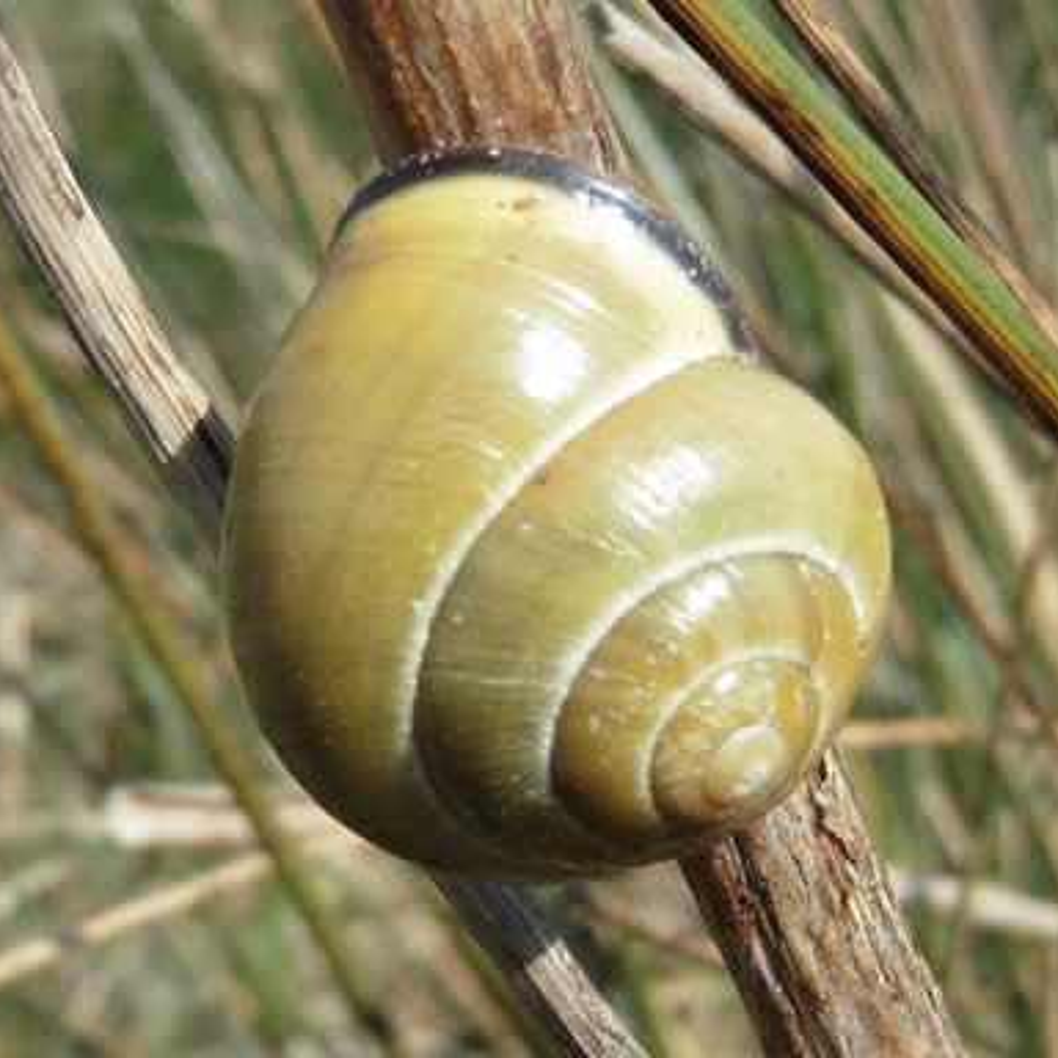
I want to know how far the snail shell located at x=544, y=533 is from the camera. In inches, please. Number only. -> 3.2
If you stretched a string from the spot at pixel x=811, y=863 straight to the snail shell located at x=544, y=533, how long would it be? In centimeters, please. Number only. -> 1.2
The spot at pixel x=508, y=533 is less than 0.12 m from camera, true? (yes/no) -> yes
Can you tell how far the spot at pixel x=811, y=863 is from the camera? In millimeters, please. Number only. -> 84
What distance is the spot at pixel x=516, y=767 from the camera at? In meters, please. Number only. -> 0.082
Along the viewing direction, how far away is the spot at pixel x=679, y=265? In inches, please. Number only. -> 3.4
